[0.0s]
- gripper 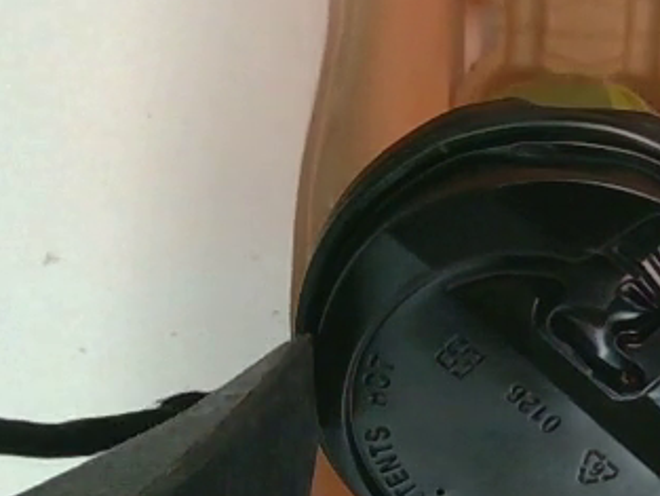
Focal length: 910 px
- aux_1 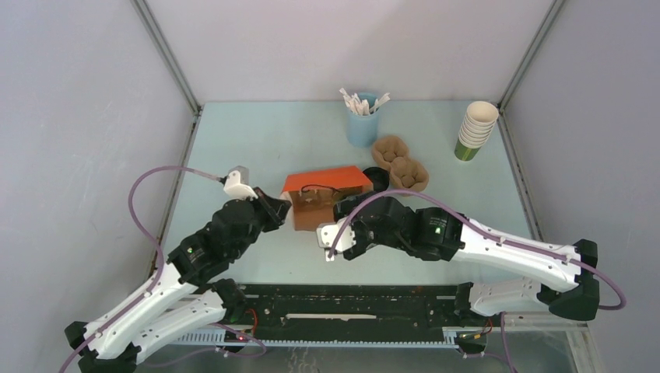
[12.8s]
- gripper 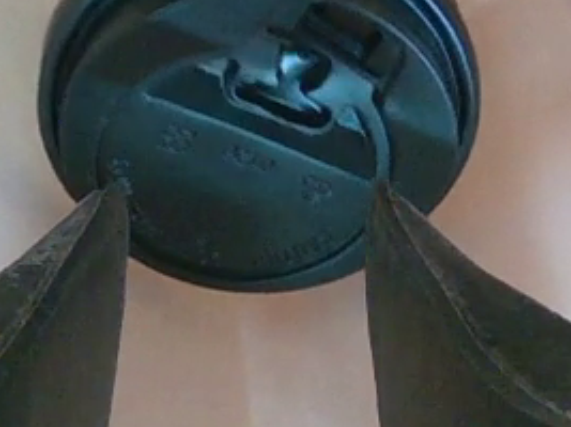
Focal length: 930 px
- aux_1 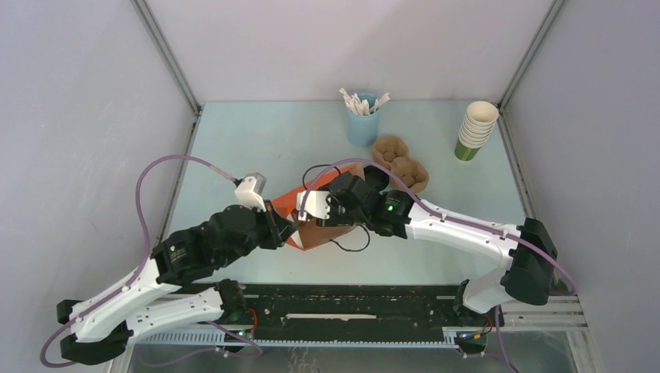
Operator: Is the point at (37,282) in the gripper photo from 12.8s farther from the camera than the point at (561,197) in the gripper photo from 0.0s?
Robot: no
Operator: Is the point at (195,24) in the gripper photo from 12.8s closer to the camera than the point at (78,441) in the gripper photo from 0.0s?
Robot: yes
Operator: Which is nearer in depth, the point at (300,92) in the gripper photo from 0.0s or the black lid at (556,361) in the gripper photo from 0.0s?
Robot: the black lid at (556,361) in the gripper photo from 0.0s
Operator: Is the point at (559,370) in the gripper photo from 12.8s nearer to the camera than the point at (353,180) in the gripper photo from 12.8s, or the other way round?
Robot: the point at (559,370) in the gripper photo from 12.8s
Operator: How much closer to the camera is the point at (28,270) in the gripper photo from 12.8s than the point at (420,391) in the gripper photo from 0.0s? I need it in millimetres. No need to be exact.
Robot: 39 millimeters
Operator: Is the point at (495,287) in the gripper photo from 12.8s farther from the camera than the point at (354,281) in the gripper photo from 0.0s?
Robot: no
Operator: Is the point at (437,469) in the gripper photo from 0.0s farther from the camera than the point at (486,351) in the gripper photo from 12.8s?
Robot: yes
